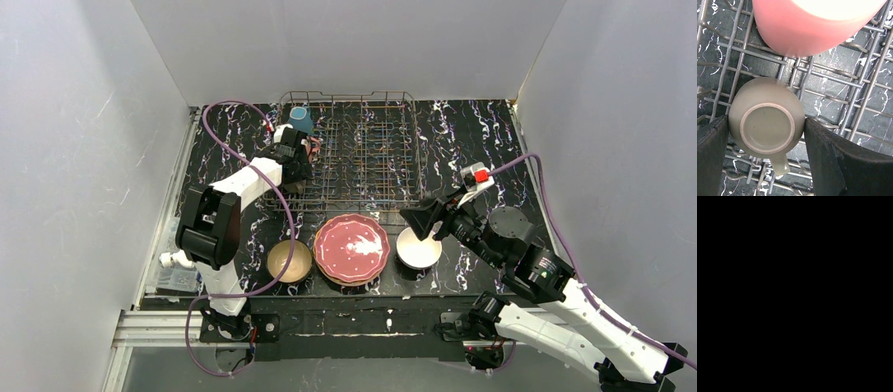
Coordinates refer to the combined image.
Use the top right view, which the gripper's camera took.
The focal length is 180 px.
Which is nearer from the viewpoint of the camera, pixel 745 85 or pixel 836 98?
pixel 745 85

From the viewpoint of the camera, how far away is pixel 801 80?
194 millimetres

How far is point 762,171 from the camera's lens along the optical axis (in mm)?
204

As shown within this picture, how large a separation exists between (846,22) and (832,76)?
0.375 feet

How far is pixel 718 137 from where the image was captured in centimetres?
11.0

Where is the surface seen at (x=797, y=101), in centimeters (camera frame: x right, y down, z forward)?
(0.1, 0.3, 13.9)

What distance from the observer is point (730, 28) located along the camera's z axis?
0.172 m

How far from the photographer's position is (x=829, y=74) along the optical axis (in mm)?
199

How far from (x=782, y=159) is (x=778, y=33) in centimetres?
10.0

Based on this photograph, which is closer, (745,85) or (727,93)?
(745,85)

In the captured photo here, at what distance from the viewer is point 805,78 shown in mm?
184

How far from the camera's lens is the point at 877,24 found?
0.631 feet

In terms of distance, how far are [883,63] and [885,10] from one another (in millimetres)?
52

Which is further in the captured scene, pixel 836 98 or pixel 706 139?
pixel 836 98

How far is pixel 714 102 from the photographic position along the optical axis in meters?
0.174

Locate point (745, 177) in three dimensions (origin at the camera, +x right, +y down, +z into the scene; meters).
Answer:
(-0.059, 0.095, 0.202)

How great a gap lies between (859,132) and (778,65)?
0.119 metres
